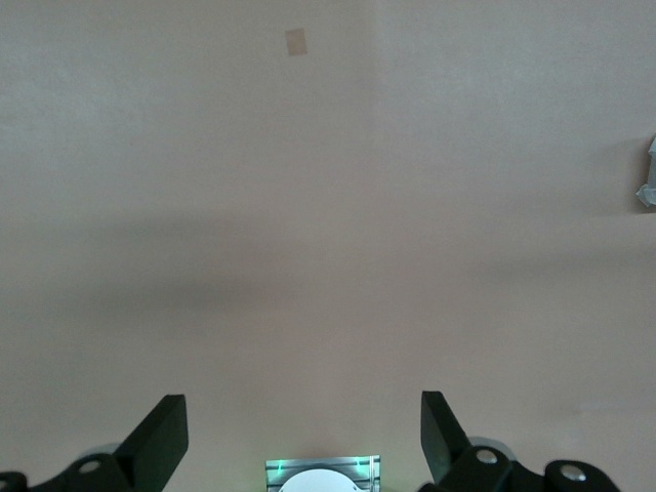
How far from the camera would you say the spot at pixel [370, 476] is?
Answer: Estimated at 26.7 in.
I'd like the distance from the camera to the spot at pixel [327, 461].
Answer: I'd say 26.3 in.
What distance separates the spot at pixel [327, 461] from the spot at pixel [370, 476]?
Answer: Around 3.2 in.
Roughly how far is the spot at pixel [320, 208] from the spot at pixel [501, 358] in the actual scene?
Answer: Best guess: 14.6 in.
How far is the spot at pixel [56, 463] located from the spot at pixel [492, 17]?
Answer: About 36.8 in, straight-line.
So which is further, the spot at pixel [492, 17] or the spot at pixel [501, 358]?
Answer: The spot at pixel [501, 358] lies farther out.
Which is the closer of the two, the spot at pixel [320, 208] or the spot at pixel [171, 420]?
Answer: The spot at pixel [171, 420] is closest.
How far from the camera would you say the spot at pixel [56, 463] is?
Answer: Maybe 25.7 in.
